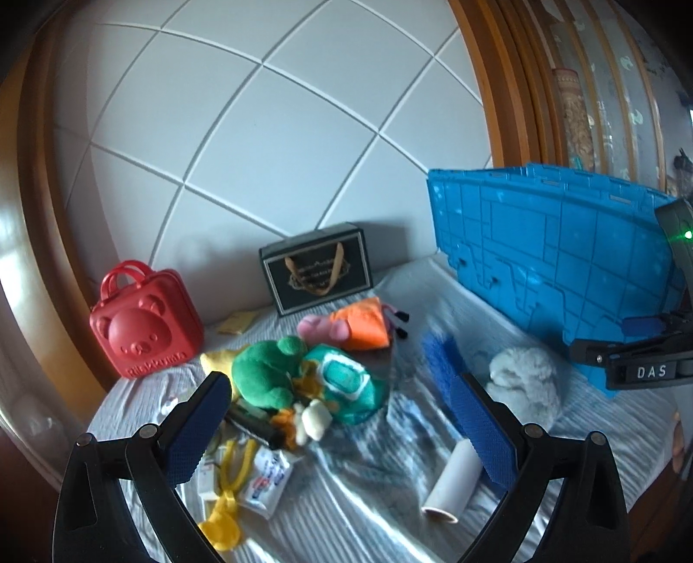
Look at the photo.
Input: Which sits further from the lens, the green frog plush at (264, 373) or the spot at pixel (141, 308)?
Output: The spot at pixel (141, 308) sits farther back.
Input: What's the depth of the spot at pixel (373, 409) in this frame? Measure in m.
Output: It's about 0.376 metres away.
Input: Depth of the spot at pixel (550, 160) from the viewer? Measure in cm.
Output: Maybe 74.5 centimetres.
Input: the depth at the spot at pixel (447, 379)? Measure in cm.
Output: Estimated at 38.2 centimetres.
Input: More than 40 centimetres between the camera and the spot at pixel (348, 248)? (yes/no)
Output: Yes.
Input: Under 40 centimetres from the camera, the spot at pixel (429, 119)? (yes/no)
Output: No.
